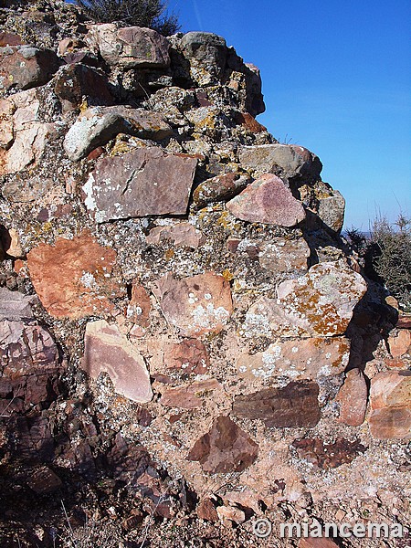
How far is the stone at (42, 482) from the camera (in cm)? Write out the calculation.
Opposite edges: (32, 490), (55, 473)
Actual size ≈ 16.4 cm
Apparent size = √((55 - 32)² + (490 - 473)²) = 29 px
Focal length ≈ 450 px
Distance from the camera = focal length × actual size / apparent size = 450 × 16.4 / 29 = 254.5 cm
